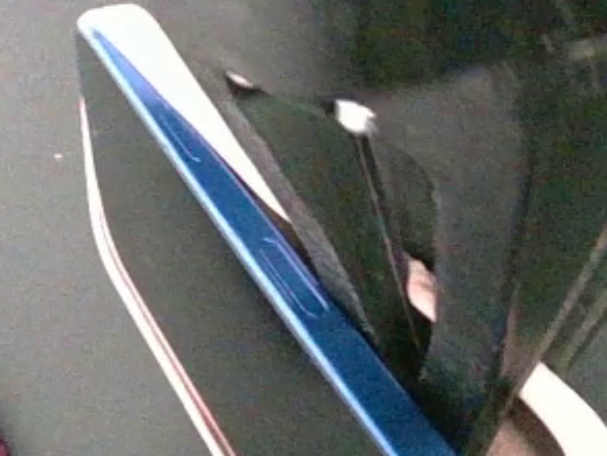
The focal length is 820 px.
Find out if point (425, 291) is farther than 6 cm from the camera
Yes.
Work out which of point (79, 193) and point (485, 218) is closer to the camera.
Point (485, 218).
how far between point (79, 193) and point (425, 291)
Around 16.3 cm.
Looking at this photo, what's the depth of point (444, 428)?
Around 10.9 cm.
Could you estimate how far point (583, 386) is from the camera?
Around 16.0 cm.
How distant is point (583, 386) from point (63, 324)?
Around 14.0 cm.
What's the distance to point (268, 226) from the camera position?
Around 12.8 cm.
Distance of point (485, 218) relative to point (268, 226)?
Around 6.3 cm.
